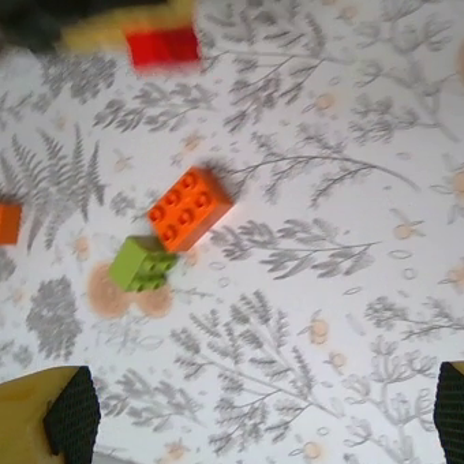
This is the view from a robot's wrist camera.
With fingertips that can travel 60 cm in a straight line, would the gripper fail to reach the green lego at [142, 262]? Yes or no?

no

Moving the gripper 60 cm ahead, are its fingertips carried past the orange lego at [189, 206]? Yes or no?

yes

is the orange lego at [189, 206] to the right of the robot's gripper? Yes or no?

no

